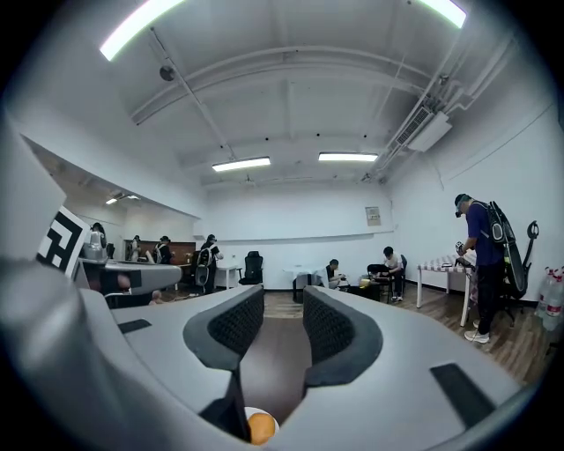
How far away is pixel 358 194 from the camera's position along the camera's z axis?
4018 millimetres

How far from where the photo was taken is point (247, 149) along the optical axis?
3.175 metres

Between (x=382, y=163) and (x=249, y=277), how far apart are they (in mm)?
5013

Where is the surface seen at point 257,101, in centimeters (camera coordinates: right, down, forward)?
(-45.9, -220.5, 198.7)

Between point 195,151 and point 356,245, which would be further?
point 356,245

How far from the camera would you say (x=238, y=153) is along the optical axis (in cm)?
331.3

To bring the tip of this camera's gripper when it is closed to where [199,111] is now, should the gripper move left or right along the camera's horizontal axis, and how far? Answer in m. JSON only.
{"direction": "left", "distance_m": 1.646}

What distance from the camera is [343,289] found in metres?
3.132

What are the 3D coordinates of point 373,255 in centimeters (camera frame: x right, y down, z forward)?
(280.7, 107.5, 362.6)

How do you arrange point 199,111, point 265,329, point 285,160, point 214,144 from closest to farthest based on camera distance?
point 265,329, point 199,111, point 214,144, point 285,160

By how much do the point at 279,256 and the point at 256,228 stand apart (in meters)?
1.135

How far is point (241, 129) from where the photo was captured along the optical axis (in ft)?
8.427

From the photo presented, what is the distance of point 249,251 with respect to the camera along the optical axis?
4.101 m

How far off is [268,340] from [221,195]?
4789mm

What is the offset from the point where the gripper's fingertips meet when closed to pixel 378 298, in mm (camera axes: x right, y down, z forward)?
(1839, 1436, 1920)

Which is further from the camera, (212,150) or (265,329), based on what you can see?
(212,150)

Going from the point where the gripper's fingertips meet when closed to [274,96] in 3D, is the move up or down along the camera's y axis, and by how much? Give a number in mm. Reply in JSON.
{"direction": "up", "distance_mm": 2284}

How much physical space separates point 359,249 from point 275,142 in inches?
151.08

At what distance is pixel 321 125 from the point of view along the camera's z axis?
2.512m

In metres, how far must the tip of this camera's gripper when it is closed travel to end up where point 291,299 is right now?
3.562

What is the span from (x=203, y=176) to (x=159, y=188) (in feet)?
5.560

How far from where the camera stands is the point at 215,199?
4.560 metres

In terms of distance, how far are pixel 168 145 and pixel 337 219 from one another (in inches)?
206.59

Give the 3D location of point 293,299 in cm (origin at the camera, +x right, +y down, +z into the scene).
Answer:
(26.6, 200.4, 311.7)

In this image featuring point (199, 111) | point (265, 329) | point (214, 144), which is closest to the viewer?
point (265, 329)

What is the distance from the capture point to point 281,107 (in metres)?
2.138

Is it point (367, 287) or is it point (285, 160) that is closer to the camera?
point (367, 287)
